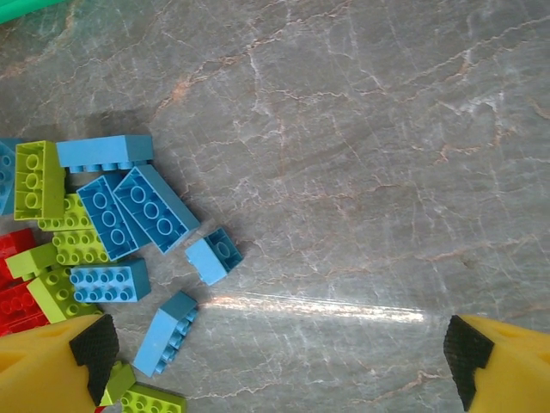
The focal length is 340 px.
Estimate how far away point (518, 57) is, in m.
0.195
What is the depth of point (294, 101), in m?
0.234
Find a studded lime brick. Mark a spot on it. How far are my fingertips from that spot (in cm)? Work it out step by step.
Where the fingertips would meet: pixel (279, 330), depth ~ 9.3 cm
Studded lime brick: pixel (39, 172), depth ~ 27.6 cm
Ahead = object depth - fingertip depth = 27.6 - 9.3 = 18.3 cm
Right of the fingertips ~ -19.9 cm
Down from the fingertips ~ -6.1 cm
Total distance = sqrt(ahead**2 + right**2 + down**2) = sqrt(18.3**2 + (-19.9)**2 + (-6.1)**2) = 27.7 cm
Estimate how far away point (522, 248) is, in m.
0.212
